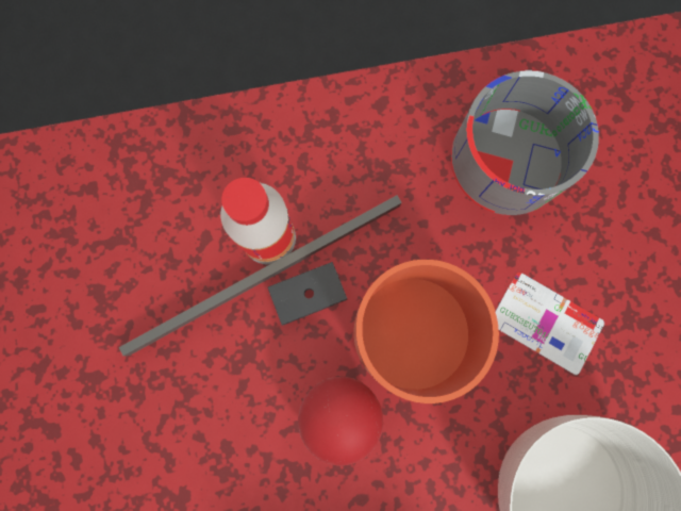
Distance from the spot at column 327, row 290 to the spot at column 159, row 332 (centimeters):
14.6
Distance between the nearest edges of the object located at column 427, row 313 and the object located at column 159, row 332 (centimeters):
5.2
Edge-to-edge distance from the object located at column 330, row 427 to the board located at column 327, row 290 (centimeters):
5.8
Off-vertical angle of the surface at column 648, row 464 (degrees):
10
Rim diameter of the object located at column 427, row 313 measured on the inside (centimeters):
9.5
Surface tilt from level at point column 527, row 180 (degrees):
0
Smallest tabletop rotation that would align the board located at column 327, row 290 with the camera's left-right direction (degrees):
22
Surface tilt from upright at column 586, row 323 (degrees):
90
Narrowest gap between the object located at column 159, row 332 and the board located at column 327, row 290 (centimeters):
0.8
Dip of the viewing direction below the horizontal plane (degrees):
80
